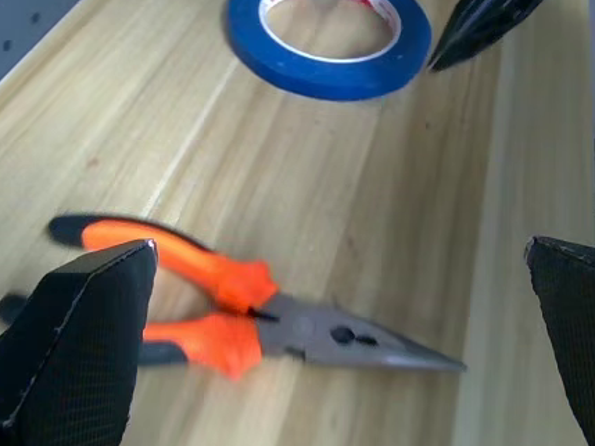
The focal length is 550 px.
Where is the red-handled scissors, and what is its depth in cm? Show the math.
Position in the image: (260, 323)
Opposite edges: (228, 376), (267, 266)
Span in the image = √((267 − 228)² + (376 − 266)²) = 117 px
Actual span ≈ 4.2 cm
Depth = focal length × actual span ÷ span in the image = 550 × 4.2 ÷ 117 = 19.7 cm
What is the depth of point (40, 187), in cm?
22.5
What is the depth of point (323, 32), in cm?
30.3
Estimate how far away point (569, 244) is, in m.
0.097
